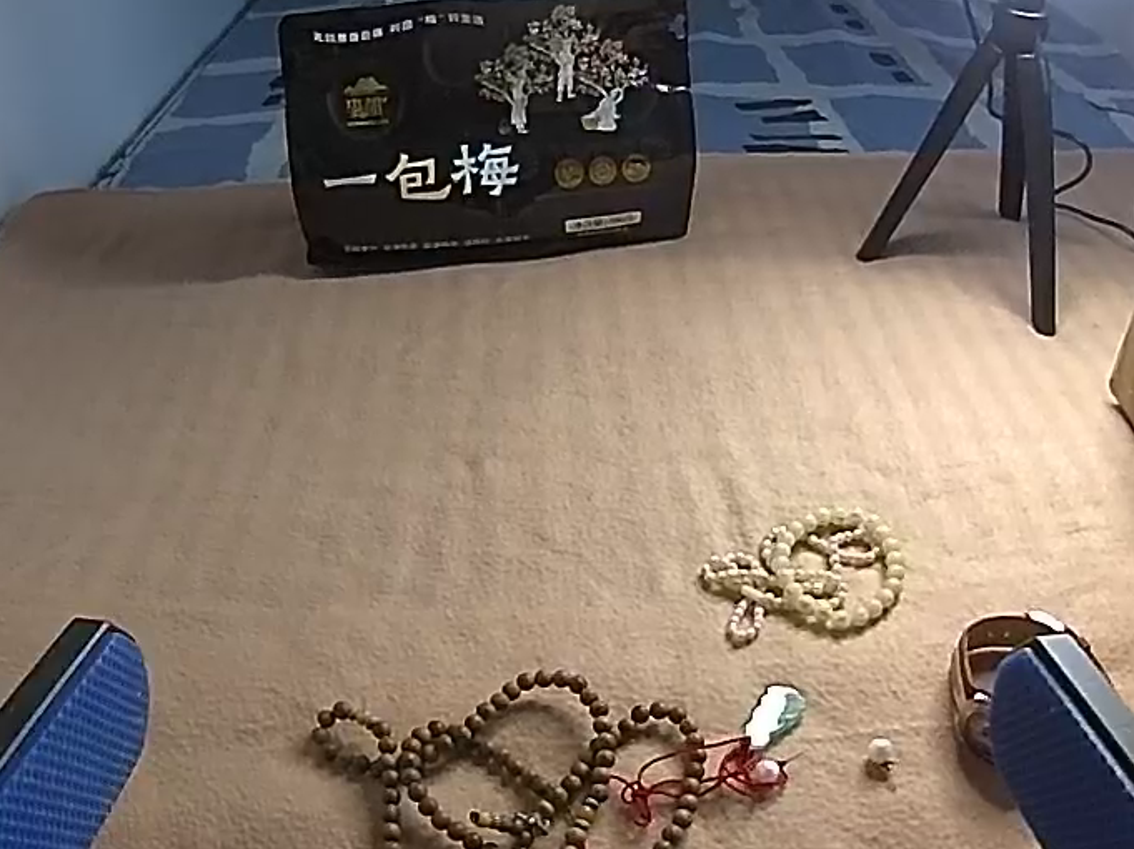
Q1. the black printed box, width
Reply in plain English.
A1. It measures about 0.148 m.

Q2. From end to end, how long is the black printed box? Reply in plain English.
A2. Looks like 0.234 m.

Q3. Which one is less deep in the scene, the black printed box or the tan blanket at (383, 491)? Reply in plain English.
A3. I'd say the tan blanket.

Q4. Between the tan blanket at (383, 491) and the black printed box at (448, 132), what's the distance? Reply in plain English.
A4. roughly 0.226 m

